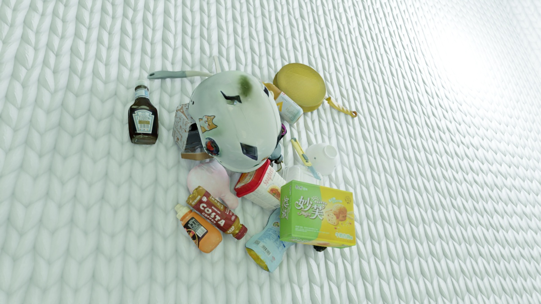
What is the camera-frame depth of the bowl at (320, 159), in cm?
129.5
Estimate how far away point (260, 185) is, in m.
1.06
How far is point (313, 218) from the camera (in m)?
1.04
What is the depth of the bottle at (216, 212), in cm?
101.2
